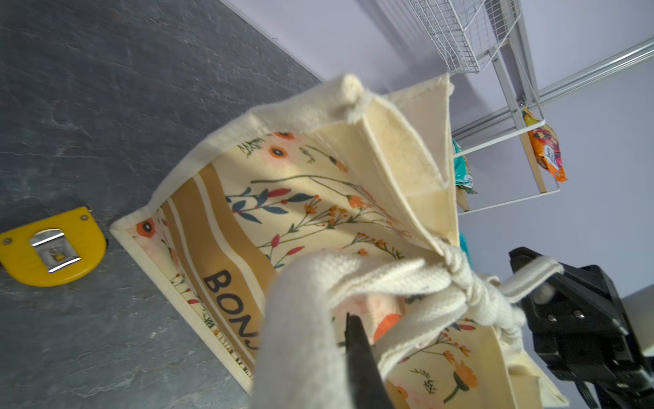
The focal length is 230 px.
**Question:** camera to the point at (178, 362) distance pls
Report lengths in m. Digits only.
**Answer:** 0.250

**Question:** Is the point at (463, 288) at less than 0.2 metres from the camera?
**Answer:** yes

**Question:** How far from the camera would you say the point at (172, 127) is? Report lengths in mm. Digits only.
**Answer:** 307

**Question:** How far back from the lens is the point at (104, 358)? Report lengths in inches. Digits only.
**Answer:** 8.4

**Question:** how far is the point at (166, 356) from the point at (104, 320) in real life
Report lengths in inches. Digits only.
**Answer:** 2.7

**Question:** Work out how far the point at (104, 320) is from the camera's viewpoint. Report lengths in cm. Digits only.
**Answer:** 21.9

